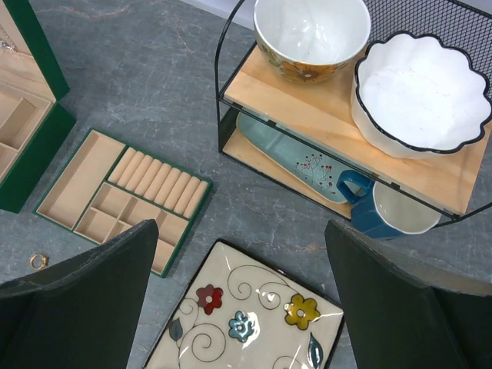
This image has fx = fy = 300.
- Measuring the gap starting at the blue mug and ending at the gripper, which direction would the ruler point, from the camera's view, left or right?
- Left
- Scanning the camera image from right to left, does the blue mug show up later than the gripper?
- No
